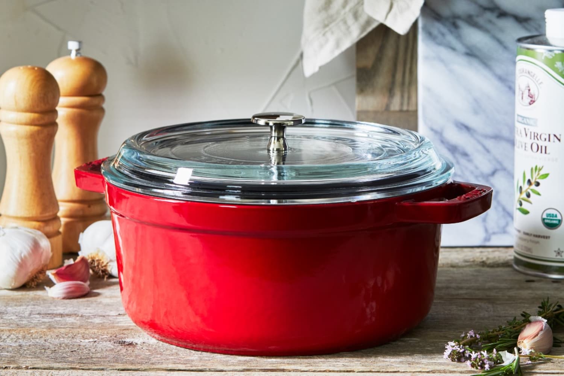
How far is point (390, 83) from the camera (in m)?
1.34
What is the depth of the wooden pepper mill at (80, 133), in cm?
126.9
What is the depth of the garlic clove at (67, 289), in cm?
115.9
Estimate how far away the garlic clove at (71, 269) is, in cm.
117.7
